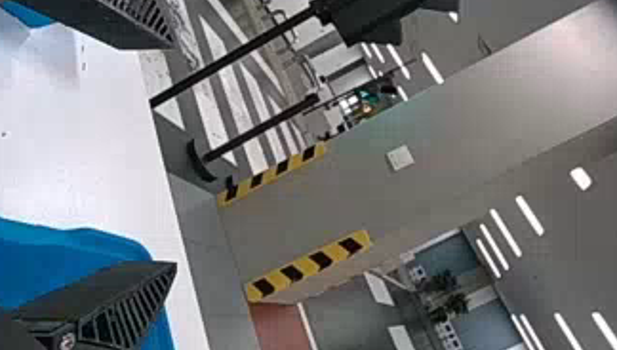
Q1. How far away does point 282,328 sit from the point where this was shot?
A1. about 2.91 metres

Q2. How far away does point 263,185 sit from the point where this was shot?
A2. about 2.66 metres

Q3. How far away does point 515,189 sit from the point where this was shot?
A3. about 2.56 metres

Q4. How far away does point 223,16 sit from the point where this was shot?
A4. about 6.21 metres

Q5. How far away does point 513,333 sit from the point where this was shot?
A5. about 9.55 metres

